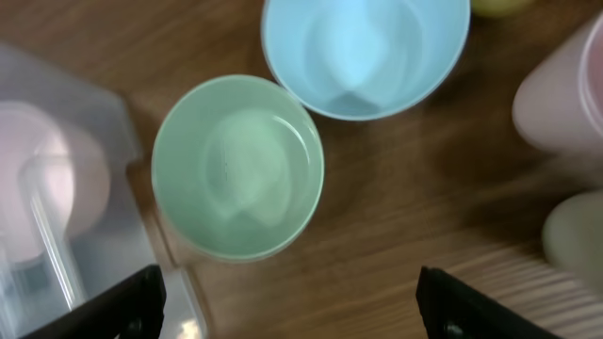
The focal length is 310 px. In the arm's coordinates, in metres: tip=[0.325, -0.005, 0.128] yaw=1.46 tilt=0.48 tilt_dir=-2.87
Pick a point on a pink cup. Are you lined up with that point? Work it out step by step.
Pink cup: at (558, 106)
Going straight down, the gripper lands at: (334, 217)
Error right in the picture ≈ 0.115 m
Error up in the picture ≈ 0.067 m
Picture right, in the arm's axes = (cos(yaw), sin(yaw)) = (cos(1.46), sin(1.46)) = (0.111, 0.994)
Picture up, in the arm's axes = (-sin(yaw), cos(yaw)) = (-0.994, 0.111)
Move = error right × picture right + error up × picture up = 0.115 × (0.111, 0.994) + 0.067 × (-0.994, 0.111) = (-0.054, 0.122) m
Target = tip + move = (0.325, -0.005) + (-0.054, 0.122) = (0.271, 0.117) m
Length of the move = √((-0.054)² + 0.122²) = 0.133 m
Lined up (within 0.02 m)? 0.133 ≥ 0.02, so no
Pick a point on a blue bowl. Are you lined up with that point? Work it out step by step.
Blue bowl: at (363, 55)
Going straight down, the gripper lands at: (334, 217)
Error right in the picture ≈ 0.021 m
Error up in the picture ≈ 0.121 m
Picture right, in the arm's axes = (cos(yaw), sin(yaw)) = (cos(1.46), sin(1.46)) = (0.111, 0.994)
Picture up, in the arm's axes = (-sin(yaw), cos(yaw)) = (-0.994, 0.111)
Move = error right × picture right + error up × picture up = 0.021 × (0.111, 0.994) + 0.121 × (-0.994, 0.111) = (-0.118, 0.034) m
Target = tip + move = (0.325, -0.005) + (-0.118, 0.034) = (0.207, 0.029) m
Length of the move = √((-0.118)² + 0.034²) = 0.123 m
Lined up (within 0.02 m)? 0.123 ≥ 0.02, so no
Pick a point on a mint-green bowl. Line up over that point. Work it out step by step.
Mint-green bowl: at (239, 159)
Going straight down, the gripper lands at: (334, 217)
Error right in the picture ≈ -0.075 m
Error up in the picture ≈ 0.044 m
Picture right, in the arm's axes = (cos(yaw), sin(yaw)) = (cos(1.46), sin(1.46)) = (0.111, 0.994)
Picture up, in the arm's axes = (-sin(yaw), cos(yaw)) = (-0.994, 0.111)
Move = error right × picture right + error up × picture up = -0.075 × (0.111, 0.994) + 0.044 × (-0.994, 0.111) = (-0.052, -0.070) m
Target = tip + move = (0.325, -0.005) + (-0.052, -0.070) = (0.273, -0.075) m
Length of the move = √((-0.052)² + (-0.070)²) = 0.087 m
Lined up before the move (within 0.02 m)? 0.087 ≥ 0.02, so no
